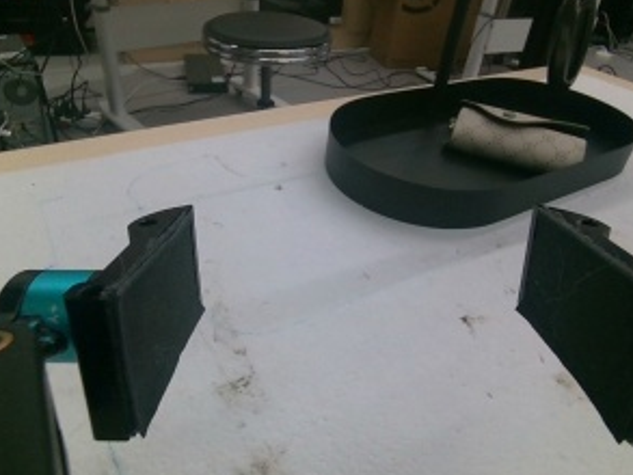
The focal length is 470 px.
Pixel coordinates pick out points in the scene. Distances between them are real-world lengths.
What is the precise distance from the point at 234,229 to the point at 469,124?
0.22 m

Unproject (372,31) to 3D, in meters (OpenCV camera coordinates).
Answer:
(0.330, -1.210, 2.725)

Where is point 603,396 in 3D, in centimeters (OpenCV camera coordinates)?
(5.0, 2.8, 8.1)

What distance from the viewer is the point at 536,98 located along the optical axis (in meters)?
0.47

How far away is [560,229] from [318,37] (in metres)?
1.13

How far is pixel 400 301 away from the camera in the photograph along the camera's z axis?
250mm

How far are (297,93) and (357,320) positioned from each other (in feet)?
6.89

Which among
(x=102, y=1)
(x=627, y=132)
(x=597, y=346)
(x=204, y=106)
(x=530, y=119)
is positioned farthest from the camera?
(x=204, y=106)

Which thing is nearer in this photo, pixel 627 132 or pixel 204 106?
pixel 627 132

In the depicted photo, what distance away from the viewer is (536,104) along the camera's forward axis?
0.48 m

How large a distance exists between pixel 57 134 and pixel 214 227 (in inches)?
63.69

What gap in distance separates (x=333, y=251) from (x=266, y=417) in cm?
11.3

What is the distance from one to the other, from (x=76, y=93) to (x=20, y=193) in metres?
1.74

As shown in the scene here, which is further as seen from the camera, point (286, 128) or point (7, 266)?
point (286, 128)

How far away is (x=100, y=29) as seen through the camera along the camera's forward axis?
1.52 metres

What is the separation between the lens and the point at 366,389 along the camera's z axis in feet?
0.67

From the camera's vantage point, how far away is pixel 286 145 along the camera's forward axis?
38.4cm

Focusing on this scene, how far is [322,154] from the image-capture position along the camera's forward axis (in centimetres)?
37.6

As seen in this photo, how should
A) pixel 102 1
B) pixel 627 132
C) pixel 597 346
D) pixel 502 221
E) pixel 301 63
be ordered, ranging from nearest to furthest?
pixel 597 346 < pixel 502 221 < pixel 627 132 < pixel 301 63 < pixel 102 1

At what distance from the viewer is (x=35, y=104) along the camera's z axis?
137.7cm

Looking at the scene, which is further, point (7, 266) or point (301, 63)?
point (301, 63)

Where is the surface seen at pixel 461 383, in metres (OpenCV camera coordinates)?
(0.065, 0.066, 0.212)

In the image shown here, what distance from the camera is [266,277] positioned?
10.09 inches
